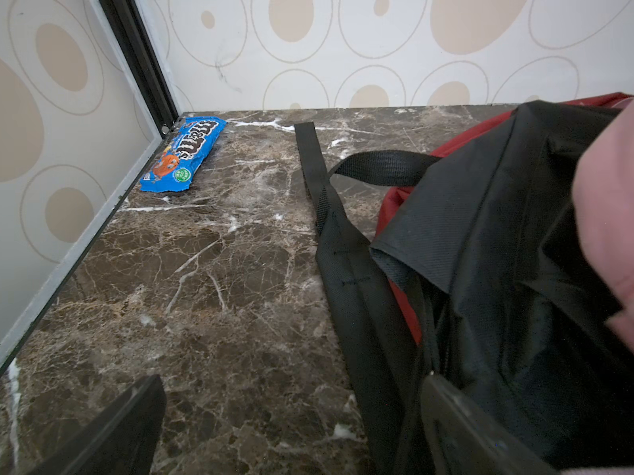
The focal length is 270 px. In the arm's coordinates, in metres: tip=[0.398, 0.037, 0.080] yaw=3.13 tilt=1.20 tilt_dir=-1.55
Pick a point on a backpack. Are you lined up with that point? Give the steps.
Backpack: pixel (474, 271)
Spot straight below the gripper: (301, 424)
Gap right in the image: about 0.091 m
Gap up in the image: about 0.051 m
Image right, in the arm's axes = (cos(yaw), sin(yaw)) = (cos(3.13), sin(3.13)) = (-1.000, 0.012)
Image up, in the arm's axes = (-sin(yaw), cos(yaw)) = (-0.012, -1.000)
Move = gap right * image right + gap up * image up = 0.091 * (-1.000, 0.012) + 0.051 * (-0.012, -1.000) = (-0.092, -0.050) m
Goal = tip + move = (0.398, 0.037) + (-0.092, -0.050) = (0.306, -0.013) m
Length of the move = sqrt((-0.092)^2 + (-0.050)^2) = 0.105 m
Lined up (within 0.02 m)? 0.105 >= 0.02, so no
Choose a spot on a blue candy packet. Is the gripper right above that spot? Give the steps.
Blue candy packet: pixel (170, 175)
Spot straight below the gripper: (301, 424)
Gap right in the image: about -0.131 m
Gap up in the image: about 0.206 m
Image right, in the arm's axes = (cos(yaw), sin(yaw)) = (cos(3.13), sin(3.13)) = (-1.000, 0.012)
Image up, in the arm's axes = (-sin(yaw), cos(yaw)) = (-0.012, -1.000)
Move = gap right * image right + gap up * image up = -0.131 * (-1.000, 0.012) + 0.206 * (-0.012, -1.000) = (0.129, -0.208) m
Goal = tip + move = (0.398, 0.037) + (0.129, -0.208) = (0.527, -0.171) m
Length of the move = sqrt(0.129^2 + (-0.208)^2) = 0.245 m
Lined up (within 0.02 m)? 0.245 >= 0.02, so no
